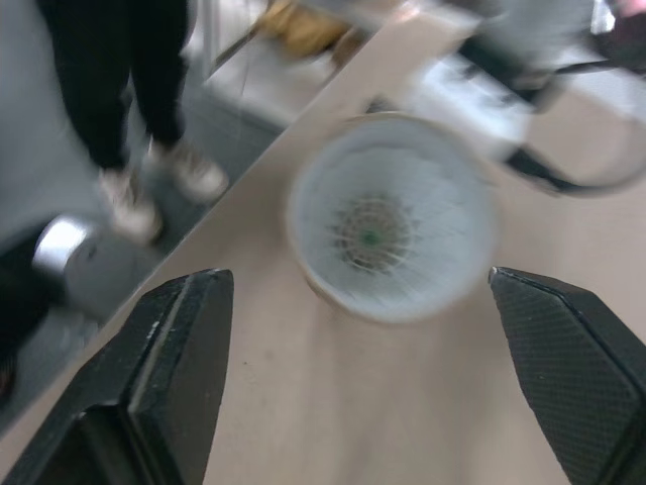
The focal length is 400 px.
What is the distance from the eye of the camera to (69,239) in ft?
1.227

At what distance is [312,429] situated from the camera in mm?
216

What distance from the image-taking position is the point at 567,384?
0.233 ft

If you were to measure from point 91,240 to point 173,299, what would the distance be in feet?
1.225

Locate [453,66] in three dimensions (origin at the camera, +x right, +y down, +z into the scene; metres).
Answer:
(0.061, -0.084, 0.184)

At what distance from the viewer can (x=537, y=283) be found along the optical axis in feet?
0.274

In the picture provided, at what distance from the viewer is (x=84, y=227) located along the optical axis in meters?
0.389

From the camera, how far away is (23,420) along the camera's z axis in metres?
0.186

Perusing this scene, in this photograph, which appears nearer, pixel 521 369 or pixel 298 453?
pixel 521 369

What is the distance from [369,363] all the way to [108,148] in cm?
86.4

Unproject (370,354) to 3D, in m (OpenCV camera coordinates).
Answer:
(0.030, 0.068, 0.245)

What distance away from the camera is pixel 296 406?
221mm

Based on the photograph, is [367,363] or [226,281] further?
[367,363]

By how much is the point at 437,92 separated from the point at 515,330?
0.119 meters

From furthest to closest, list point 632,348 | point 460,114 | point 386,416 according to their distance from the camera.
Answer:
point 386,416 → point 460,114 → point 632,348

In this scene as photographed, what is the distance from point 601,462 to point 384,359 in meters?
0.185

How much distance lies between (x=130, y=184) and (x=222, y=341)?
98.5cm

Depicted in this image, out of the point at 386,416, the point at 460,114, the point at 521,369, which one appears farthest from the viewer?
the point at 386,416

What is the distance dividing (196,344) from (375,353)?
0.629ft

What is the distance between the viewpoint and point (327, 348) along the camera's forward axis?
0.243 m

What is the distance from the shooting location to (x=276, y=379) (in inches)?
8.90

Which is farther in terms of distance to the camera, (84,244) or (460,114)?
(84,244)

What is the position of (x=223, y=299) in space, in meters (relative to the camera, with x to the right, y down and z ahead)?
(-0.023, 0.013, 0.089)
